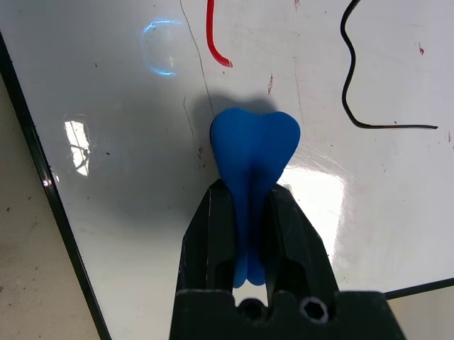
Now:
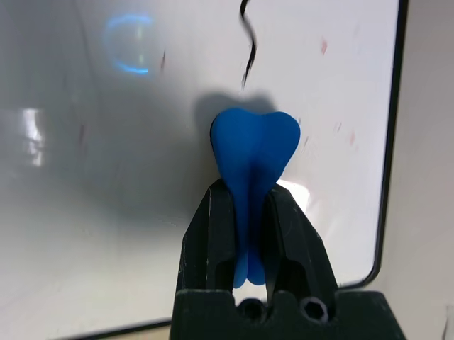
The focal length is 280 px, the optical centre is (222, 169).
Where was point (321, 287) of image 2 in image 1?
on the gripper
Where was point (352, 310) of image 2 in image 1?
on the gripper
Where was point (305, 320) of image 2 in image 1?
on the gripper
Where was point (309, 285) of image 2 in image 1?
on the gripper
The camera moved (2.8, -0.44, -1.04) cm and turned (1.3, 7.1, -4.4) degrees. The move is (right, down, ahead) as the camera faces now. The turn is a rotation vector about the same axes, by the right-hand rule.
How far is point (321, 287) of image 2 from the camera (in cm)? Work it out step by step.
Match in image 1: it moves with the camera, so can't triangulate
Depth by eye ≈ 7.2 cm
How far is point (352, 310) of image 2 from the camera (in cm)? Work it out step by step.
Match in image 1: it moves with the camera, so can't triangulate
Depth by eye ≈ 6.2 cm
